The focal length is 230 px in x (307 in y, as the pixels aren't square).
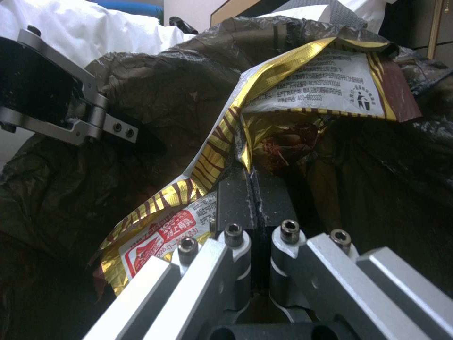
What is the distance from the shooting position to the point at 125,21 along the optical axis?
42.7cm

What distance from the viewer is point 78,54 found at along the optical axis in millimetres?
386

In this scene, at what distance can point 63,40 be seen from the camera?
380mm

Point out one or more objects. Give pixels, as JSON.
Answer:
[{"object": "packet", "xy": [264, 123]}]
